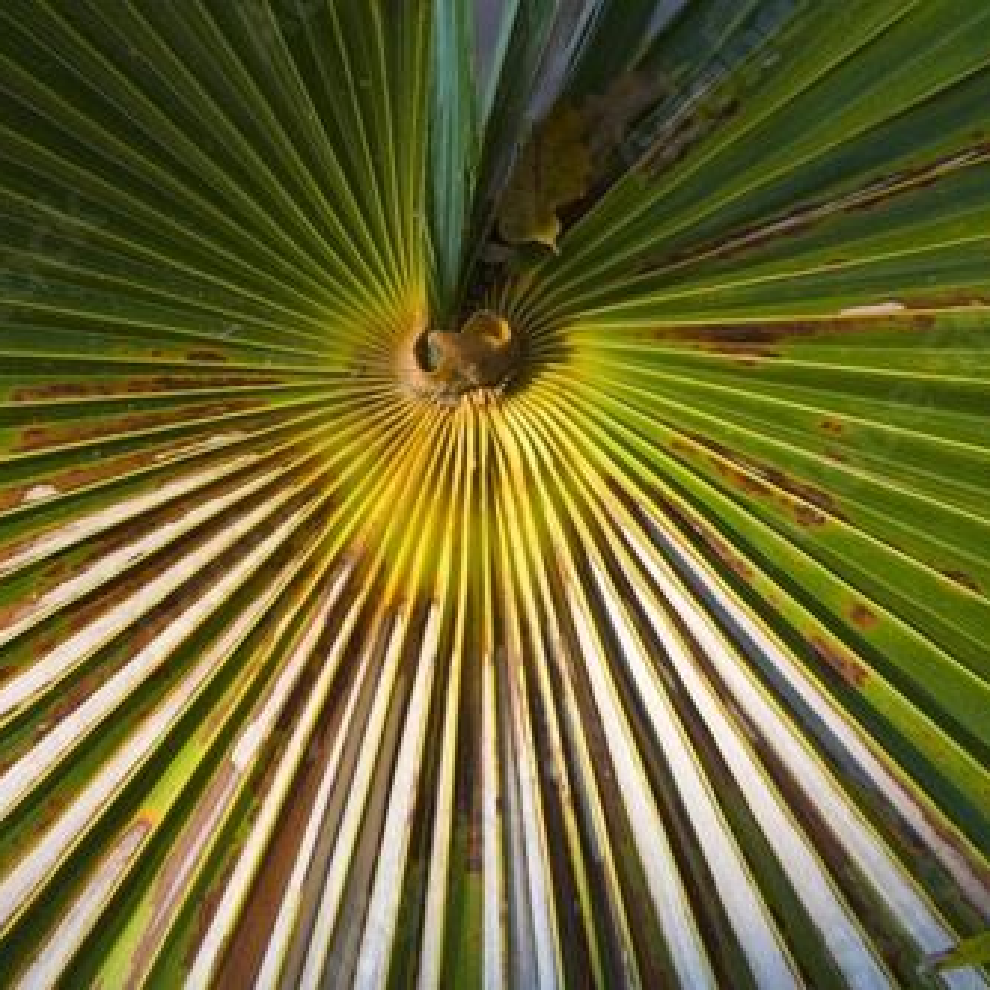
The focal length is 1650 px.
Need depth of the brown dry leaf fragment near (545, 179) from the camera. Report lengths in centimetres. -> 74.6 centimeters
